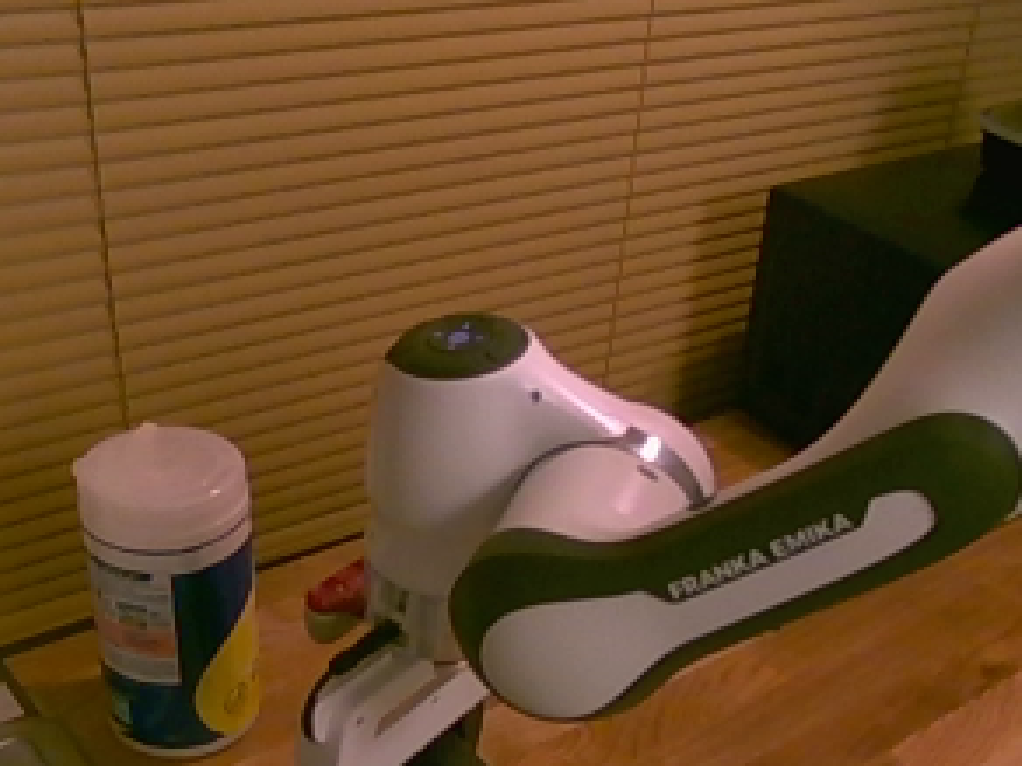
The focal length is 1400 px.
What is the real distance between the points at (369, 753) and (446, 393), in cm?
21.9
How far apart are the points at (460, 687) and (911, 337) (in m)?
0.354
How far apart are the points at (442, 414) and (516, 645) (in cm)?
12.4
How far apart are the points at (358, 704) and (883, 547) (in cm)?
30.2
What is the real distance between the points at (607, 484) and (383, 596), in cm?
16.2
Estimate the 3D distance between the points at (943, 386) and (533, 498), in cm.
19.8
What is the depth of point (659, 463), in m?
0.678
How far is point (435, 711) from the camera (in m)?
0.804
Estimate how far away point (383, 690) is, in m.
0.746
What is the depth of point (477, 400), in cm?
66.2
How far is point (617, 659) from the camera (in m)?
0.612
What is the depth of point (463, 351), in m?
0.675
